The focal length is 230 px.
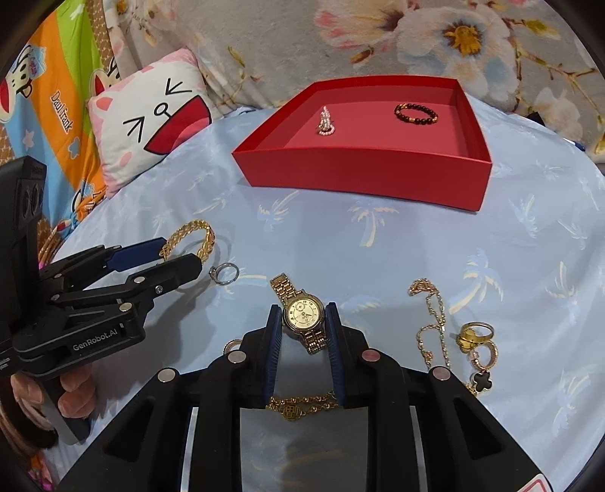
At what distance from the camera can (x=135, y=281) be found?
0.339ft

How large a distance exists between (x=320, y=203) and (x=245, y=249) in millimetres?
77

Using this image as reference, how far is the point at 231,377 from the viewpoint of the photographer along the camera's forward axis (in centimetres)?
6.5

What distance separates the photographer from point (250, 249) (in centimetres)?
18.8

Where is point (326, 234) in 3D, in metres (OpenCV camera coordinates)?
(0.018, -0.015, 0.180)

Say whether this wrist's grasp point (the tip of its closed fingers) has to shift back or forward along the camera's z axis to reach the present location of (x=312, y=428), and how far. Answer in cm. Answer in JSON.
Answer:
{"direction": "back", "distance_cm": 3.5}

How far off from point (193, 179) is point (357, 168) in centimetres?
26.2

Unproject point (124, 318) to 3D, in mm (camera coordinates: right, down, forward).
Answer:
(-79, 28, 78)

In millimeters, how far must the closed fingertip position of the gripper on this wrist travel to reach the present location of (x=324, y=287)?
29

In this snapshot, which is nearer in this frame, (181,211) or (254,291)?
(254,291)

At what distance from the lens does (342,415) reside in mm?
96

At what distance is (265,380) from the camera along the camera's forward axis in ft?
0.223

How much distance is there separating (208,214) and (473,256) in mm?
253

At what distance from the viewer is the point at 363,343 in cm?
8.7

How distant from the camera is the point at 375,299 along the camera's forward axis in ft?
0.445

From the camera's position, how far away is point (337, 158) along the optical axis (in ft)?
0.576

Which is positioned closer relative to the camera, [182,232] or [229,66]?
[182,232]

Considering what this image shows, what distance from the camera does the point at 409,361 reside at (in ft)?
0.347

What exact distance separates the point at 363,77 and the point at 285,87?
0.226m

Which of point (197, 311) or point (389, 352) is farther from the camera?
point (197, 311)

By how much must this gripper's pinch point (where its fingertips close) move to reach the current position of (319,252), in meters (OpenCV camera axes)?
(0.010, -0.038, 0.040)

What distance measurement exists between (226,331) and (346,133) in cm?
26.7

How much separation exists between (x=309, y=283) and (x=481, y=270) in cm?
12.1

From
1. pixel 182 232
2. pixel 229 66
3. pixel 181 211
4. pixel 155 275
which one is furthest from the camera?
pixel 229 66

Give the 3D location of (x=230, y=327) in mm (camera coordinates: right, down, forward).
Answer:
(-48, 48, 144)

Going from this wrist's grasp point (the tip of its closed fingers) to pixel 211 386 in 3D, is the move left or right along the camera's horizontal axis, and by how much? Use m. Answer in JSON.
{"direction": "left", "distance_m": 0.030}

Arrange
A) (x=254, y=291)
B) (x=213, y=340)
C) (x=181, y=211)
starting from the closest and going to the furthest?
(x=213, y=340), (x=254, y=291), (x=181, y=211)
